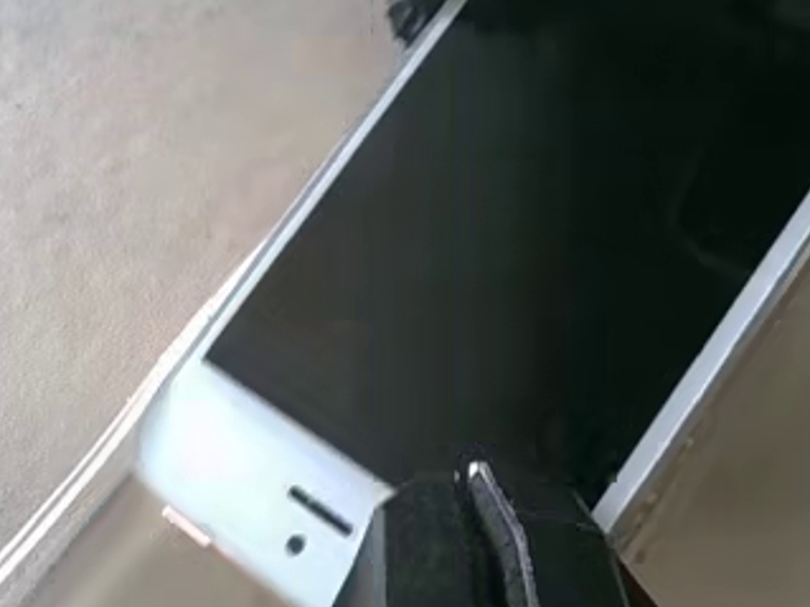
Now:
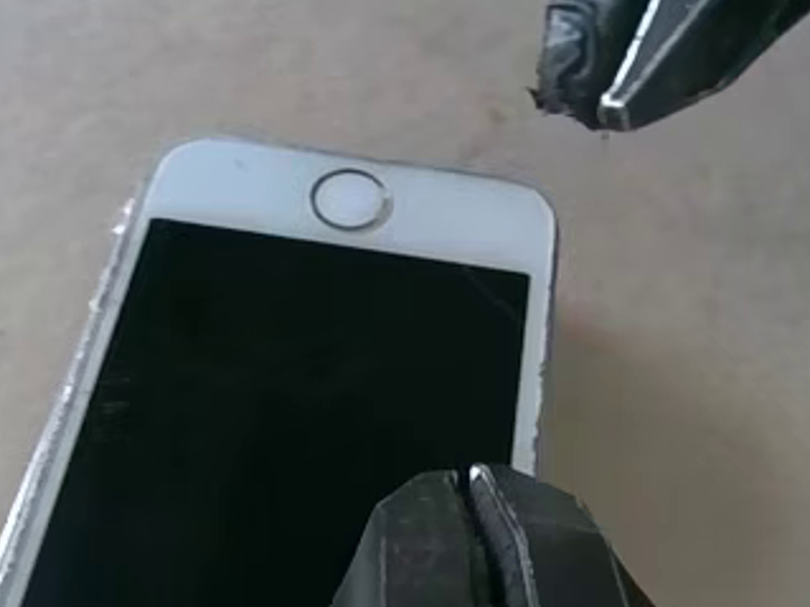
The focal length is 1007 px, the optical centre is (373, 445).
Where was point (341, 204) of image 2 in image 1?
out of view
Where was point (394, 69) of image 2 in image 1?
out of view
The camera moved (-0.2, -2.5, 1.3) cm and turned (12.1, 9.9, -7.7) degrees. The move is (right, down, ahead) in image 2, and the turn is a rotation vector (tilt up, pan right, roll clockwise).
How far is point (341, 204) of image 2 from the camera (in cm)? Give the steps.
Match in image 1: out of view, so can't triangulate
Depth ~ 13.7 cm
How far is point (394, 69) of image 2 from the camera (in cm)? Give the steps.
Match in image 1: out of view, so can't triangulate
Depth ~ 18.8 cm
